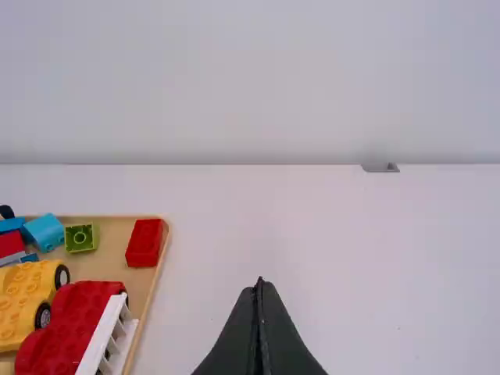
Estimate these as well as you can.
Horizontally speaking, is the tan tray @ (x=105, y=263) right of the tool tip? no
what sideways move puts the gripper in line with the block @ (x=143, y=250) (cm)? 12.8 centimetres to the left, more or less.
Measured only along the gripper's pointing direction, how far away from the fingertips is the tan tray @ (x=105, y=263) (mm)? That'd be 209 millimetres.
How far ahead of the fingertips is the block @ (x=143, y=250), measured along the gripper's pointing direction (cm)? 20.8 centimetres.
